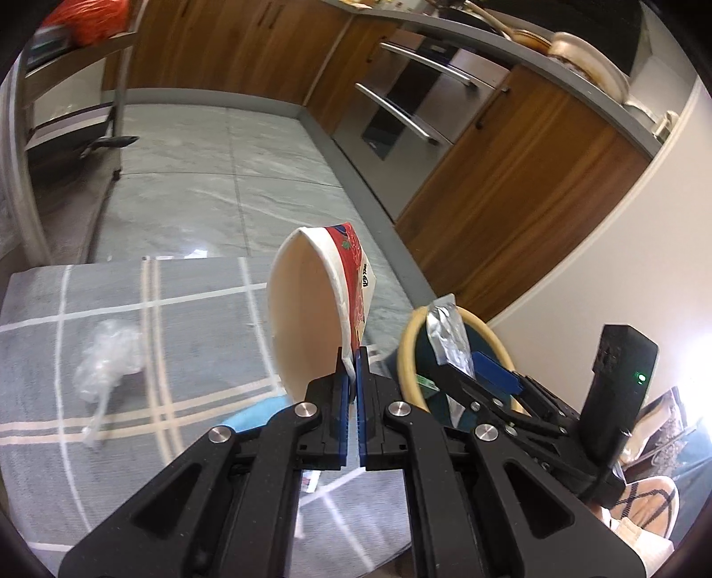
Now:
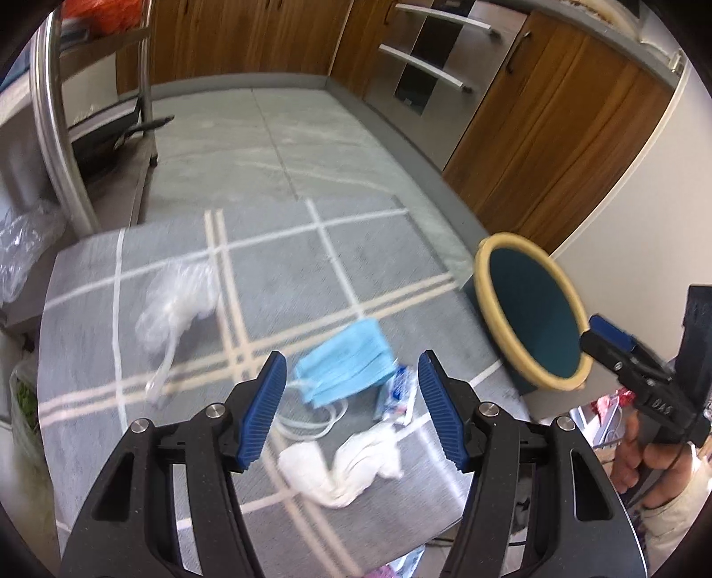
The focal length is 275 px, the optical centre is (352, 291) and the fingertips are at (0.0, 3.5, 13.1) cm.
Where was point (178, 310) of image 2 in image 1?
[108, 370]
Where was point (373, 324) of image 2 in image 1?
[284, 400]
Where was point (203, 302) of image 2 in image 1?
[130, 365]
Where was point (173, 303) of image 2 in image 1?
[104, 363]
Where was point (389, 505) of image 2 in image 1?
[294, 558]
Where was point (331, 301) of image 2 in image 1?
[250, 369]
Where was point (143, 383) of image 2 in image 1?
[81, 426]
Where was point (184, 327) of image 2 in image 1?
[113, 384]
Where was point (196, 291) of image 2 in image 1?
[124, 354]
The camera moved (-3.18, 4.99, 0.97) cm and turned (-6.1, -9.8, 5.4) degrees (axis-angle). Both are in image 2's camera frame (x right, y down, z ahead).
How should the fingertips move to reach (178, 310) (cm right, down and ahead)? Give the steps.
Match in image 1: (108, 370)
Lens distortion: too large to triangulate
Depth by eye ≈ 18.1 cm
Right of the camera ≈ -13.5 cm
Down from the camera ≈ 1.4 cm
From the fingertips = (right, down, depth) - fingertips = (-13.5, 1.4, 18.1) - (0.0, 3.5, 13.1) = (-13.5, -2.1, 5.0) cm
Between the fingers? no
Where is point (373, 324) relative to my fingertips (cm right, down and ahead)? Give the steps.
Match in image 1: (284, 400)
Lens distortion: too large to triangulate
Depth by eye ≈ 22.9 cm
Right of the camera = (x - centre x) · depth / focal length = (373 - 352) · 22.9 / 275 = 1.7 cm
Down from the camera = (y - centre y) · depth / focal length = (324 - 291) · 22.9 / 275 = 2.7 cm
From the fingertips = (right, down, depth) - fingertips = (1.7, 2.7, 22.9) - (0.0, 3.5, 13.1) = (1.7, -0.8, 9.8) cm
Between the fingers? no
